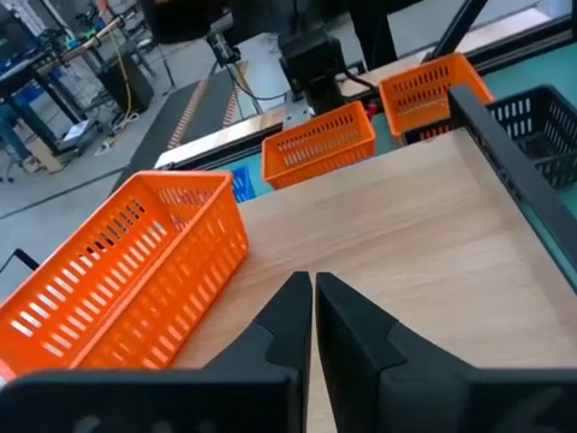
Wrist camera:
**Say the depth of point (327, 141). I need it in centimetres. No need to be exact. Tell me briefly.**
The camera depth at point (327, 141) is 57cm.

**Distance of point (131, 128) from the lens, in centimetres? No need to be exact. Tell me briefly.**
The z-distance from the camera to point (131, 128) is 378cm.

**Point (297, 185) vs point (375, 102), which is nearer the lens? Use a full sentence.**
In the comparison between point (297, 185) and point (375, 102), the closer to the camera is point (297, 185).

**Looking from the camera, how much further away is point (84, 131) than point (113, 270), in centimetres? No need to be exact. Use a full sentence.**
Subtracting the depth of point (113, 270) from that of point (84, 131) gives 360cm.

**Estimate the camera's range to point (162, 122). I need it in centimetres. No need to be exact. Tell me briefly.**
In camera coordinates, point (162, 122) has a depth of 352cm.

**Say how far point (327, 141) is from point (297, 185). I need it in centimetres. No need to be exact. Tell me briefly.**
Between point (327, 141) and point (297, 185), the distance is 29cm.

